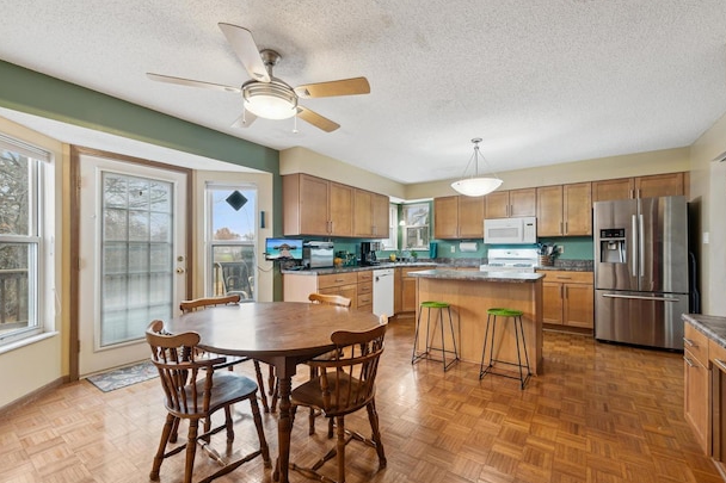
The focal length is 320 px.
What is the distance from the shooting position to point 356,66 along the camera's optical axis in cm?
216

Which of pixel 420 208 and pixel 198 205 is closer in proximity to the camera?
pixel 198 205

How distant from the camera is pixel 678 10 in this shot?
63.7 inches

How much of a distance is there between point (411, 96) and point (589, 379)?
2.93 m

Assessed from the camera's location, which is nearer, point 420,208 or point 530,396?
point 530,396

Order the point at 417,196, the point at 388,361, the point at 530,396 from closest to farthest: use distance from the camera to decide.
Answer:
the point at 530,396 → the point at 388,361 → the point at 417,196

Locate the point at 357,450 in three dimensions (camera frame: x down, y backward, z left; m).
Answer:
(1.23, -1.91, 0.03)

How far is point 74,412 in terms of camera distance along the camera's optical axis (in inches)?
93.8

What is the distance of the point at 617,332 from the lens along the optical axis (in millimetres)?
3847

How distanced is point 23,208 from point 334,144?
112 inches

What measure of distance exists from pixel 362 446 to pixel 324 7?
8.00ft

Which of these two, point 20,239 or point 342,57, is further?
point 20,239

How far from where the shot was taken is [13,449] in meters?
1.96

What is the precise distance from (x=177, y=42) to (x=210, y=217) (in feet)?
7.35

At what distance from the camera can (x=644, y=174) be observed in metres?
4.13

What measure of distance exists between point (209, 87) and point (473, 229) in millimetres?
4572

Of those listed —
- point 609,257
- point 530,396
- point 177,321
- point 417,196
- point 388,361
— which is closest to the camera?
point 177,321

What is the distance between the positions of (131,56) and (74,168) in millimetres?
1479

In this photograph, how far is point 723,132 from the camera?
289cm

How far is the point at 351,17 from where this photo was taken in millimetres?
1703

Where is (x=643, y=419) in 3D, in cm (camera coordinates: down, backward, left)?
(122, -218, -193)

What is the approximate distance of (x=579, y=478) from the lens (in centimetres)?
164

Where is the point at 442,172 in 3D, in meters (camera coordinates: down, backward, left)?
(-1.13, -5.23, -1.30)
